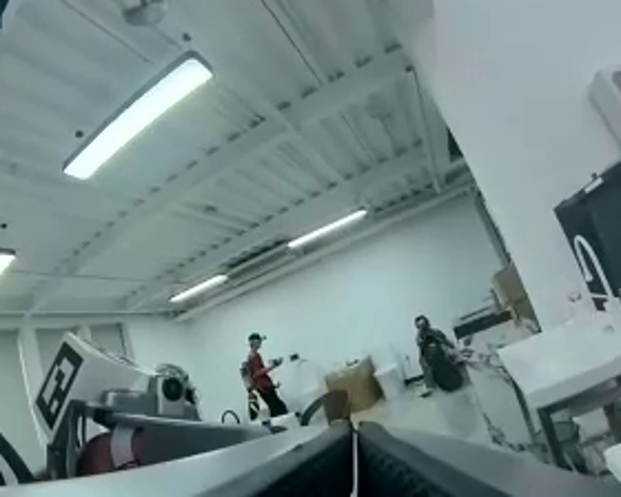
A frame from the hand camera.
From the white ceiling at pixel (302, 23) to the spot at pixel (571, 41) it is 2.31 metres.
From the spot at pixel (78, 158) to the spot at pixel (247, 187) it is 1.78 metres.
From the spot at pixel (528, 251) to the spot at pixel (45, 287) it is 5.03 metres.
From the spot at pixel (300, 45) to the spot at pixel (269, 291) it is 3.59 metres.
